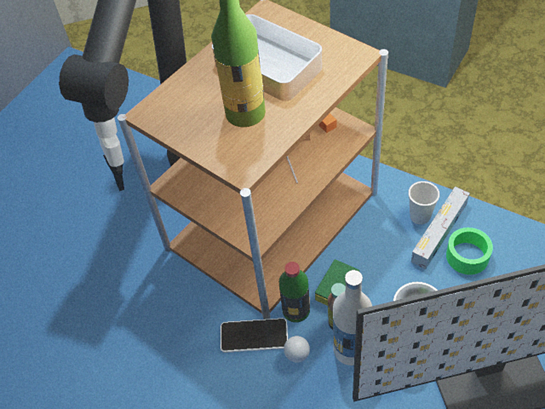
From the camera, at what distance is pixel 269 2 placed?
4.969 feet

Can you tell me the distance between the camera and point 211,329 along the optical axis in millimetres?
1579

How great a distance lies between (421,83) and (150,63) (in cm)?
131.6

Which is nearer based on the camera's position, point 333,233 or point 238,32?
point 238,32

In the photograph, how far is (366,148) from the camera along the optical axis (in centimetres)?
307.4

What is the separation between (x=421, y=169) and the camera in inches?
117.46

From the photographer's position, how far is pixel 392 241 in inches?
66.17

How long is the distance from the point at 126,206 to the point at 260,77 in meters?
0.696

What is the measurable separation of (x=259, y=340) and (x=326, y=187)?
1.193ft

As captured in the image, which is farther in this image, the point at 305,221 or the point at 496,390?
the point at 305,221

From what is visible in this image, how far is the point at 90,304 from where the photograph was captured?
1639mm

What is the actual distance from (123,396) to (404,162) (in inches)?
72.66

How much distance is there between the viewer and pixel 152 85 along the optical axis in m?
2.056

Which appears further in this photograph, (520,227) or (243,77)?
(520,227)

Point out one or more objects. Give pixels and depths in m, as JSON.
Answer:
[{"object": "cube", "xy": [328, 123], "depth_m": 1.559}]

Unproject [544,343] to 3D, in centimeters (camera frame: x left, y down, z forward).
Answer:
(-52.4, 26.8, 136.6)

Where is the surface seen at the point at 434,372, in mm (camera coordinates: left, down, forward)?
(-310, 321, 1354)

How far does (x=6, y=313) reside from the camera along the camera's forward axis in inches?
64.63
